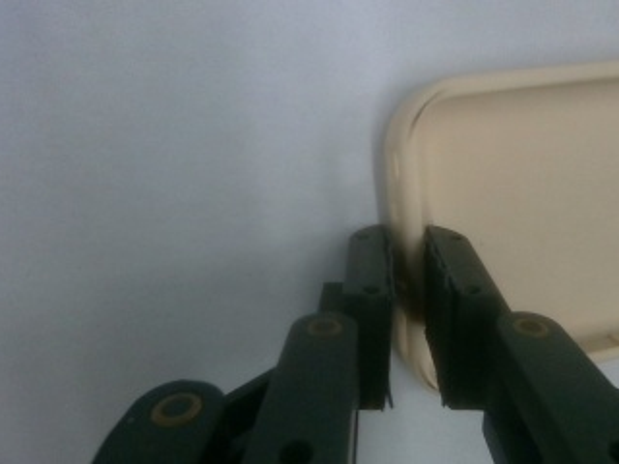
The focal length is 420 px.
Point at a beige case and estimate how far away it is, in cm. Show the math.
Pixel: (596, 167)
Opposite edges: (574, 65), (602, 358)
Size in the image = sqrt((602 - 574)^2 + (358 - 65)^2) = 294 px
True size: about 8.3 cm
Depth = focal length * true size / size in the image = 420 * 8.3 / 294 = 11.9 cm
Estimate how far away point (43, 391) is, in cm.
10.3
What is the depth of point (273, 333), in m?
0.111
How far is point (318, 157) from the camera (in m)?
0.102
